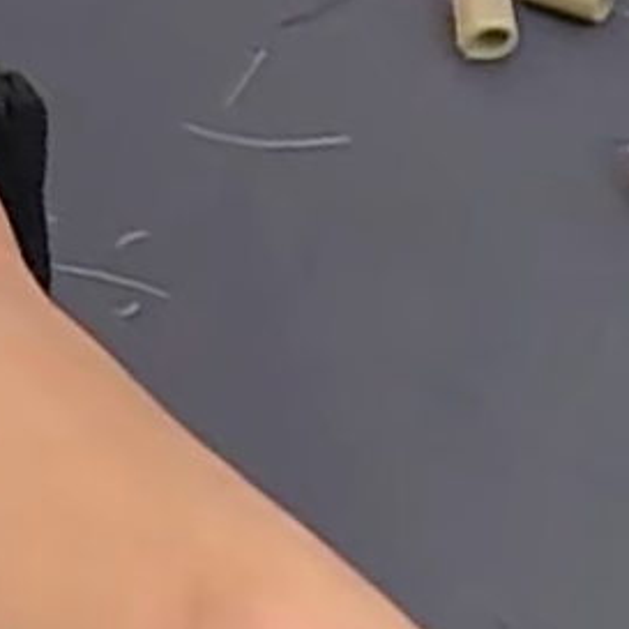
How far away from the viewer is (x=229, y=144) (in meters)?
0.333

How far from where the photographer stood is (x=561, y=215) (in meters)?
0.329

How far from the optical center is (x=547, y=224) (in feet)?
1.079

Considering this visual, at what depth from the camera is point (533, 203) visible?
0.331 meters

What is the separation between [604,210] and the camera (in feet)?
1.070

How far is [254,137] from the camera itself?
1.084 ft

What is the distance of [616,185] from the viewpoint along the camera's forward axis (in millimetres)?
327

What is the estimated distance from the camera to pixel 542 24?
0.362 meters

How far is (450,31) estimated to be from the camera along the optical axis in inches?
14.06
